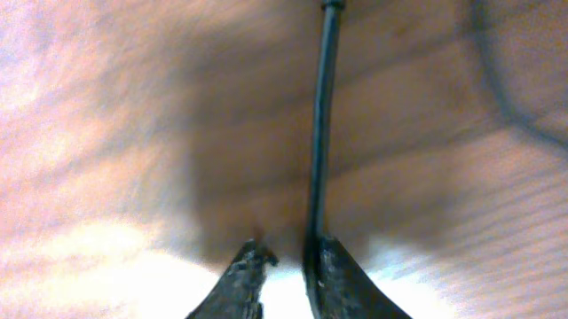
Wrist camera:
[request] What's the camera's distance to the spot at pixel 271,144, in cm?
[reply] 9.5 cm
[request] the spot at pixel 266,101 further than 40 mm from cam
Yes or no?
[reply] yes
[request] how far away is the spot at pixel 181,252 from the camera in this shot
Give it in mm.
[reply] 102 mm
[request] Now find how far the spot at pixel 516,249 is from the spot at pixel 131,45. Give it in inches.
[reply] 5.6 in
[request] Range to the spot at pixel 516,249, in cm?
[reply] 9.4 cm
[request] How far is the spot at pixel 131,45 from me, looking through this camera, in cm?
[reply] 9.3 cm
